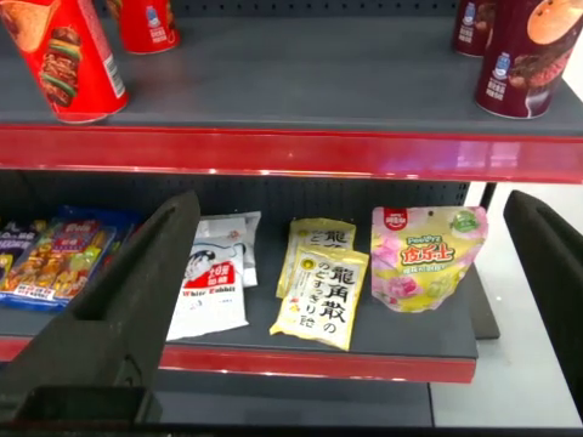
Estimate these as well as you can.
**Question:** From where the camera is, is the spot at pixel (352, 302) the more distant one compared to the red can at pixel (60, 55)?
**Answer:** yes

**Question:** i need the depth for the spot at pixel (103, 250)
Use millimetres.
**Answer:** About 796 mm.

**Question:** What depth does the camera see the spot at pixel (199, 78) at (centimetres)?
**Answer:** Estimated at 42.3 cm.

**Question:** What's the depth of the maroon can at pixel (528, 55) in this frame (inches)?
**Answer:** About 11.7 in.

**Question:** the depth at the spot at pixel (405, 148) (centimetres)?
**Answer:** Approximately 33.0 cm.

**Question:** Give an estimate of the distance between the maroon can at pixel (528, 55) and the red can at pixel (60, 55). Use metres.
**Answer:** Just about 0.361 m.

